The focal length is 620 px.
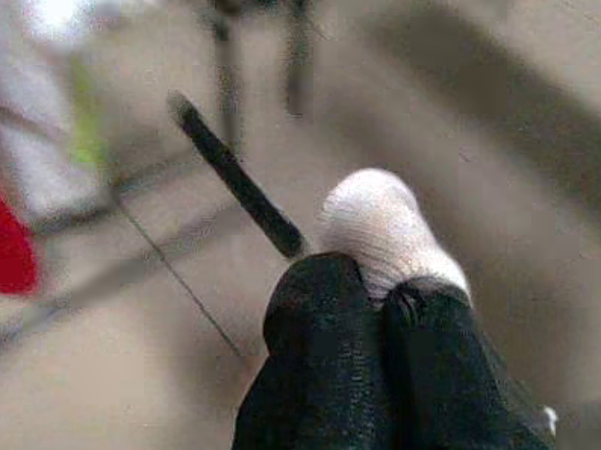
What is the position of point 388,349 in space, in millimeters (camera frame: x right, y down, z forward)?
(11, 15, 74)

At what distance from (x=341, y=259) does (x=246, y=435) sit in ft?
0.093

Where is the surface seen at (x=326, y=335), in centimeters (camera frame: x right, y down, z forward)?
(0.3, 1.2, 6.9)

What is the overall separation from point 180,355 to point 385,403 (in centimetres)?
80.7

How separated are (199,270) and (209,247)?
0.039 meters

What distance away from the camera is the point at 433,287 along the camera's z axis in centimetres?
7.8

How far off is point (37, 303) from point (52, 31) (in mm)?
539

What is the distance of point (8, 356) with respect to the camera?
840 millimetres

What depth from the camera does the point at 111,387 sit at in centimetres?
82.0

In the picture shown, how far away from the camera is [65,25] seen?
43.6 centimetres

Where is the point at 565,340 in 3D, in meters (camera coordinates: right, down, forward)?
(0.380, 0.165, 0.861)

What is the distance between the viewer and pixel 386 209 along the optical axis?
0.302ft

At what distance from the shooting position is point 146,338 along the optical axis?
2.778 feet

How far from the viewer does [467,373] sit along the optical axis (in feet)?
0.212

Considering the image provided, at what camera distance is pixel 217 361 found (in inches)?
32.77

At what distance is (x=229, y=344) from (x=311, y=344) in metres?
0.796

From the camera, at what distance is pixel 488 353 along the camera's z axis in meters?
0.070
